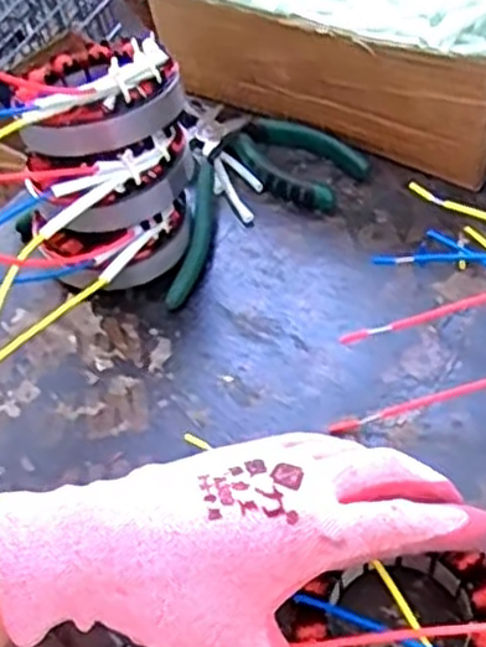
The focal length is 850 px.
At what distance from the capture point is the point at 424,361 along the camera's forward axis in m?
0.43

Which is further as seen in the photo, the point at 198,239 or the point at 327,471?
the point at 198,239

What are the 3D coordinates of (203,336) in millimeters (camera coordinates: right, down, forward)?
(-21, 7, 455)

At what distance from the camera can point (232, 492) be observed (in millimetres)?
295

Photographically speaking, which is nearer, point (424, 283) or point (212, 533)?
point (212, 533)

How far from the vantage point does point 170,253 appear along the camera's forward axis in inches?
18.54

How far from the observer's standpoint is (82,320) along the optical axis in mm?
464

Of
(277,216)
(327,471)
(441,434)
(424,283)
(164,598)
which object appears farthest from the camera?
(277,216)

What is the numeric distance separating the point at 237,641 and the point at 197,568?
0.103 ft

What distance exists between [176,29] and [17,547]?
1.227 feet

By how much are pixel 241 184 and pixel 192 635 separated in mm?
309

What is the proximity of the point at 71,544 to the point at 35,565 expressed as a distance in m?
0.01

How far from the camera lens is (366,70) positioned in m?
0.48

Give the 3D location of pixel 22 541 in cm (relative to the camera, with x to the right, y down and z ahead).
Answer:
(-7.1, 7.1, 27.7)

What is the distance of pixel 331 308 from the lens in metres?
0.46

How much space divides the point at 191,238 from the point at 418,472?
0.676 ft

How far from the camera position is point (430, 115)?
1.580 ft

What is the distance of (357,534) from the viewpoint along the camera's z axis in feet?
0.97

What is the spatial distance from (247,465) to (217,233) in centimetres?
21.4

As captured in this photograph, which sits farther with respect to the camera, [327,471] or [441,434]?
[441,434]

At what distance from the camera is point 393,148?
1.702 feet

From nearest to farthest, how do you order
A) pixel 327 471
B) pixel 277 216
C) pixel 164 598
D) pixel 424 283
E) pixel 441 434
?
pixel 164 598 → pixel 327 471 → pixel 441 434 → pixel 424 283 → pixel 277 216

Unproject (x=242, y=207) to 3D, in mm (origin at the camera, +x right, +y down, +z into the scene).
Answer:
(0, -69, 513)
